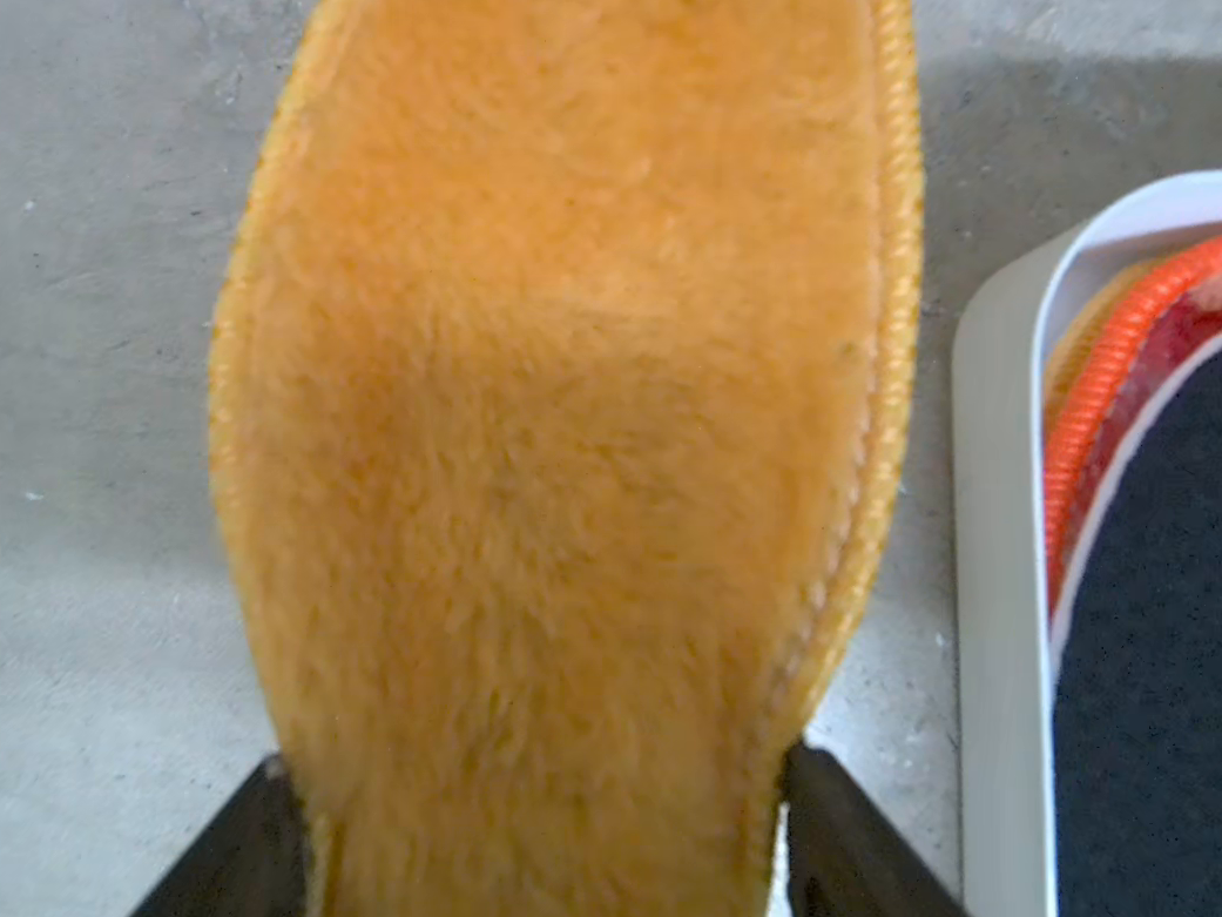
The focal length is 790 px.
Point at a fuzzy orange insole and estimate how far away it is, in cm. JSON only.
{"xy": [568, 315], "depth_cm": 8.6}
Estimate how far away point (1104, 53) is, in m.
0.159
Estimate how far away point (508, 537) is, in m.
0.089
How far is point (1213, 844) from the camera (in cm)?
12.5
